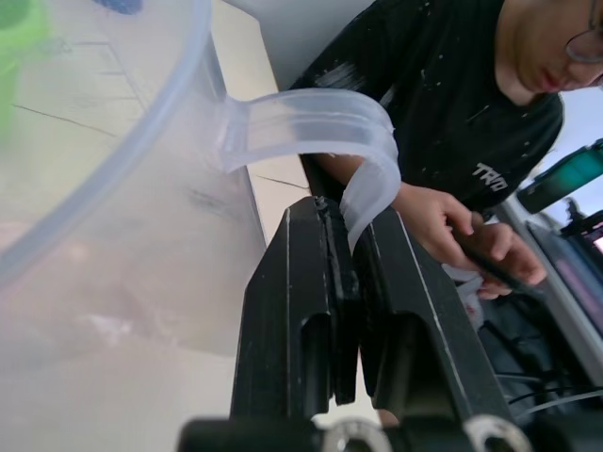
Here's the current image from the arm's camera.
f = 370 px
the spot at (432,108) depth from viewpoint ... 0.65 m
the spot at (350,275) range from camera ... 0.07 m
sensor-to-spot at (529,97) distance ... 0.63 m
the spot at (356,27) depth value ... 0.63 m
